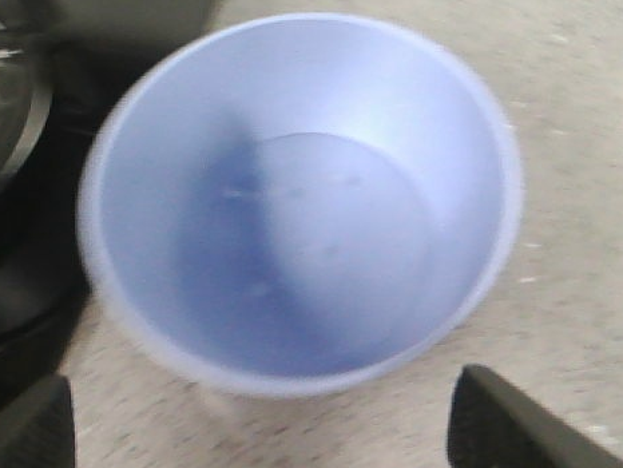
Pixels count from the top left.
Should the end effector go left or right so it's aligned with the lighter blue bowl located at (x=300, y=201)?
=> right
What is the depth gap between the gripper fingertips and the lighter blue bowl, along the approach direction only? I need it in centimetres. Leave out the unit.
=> 18.3
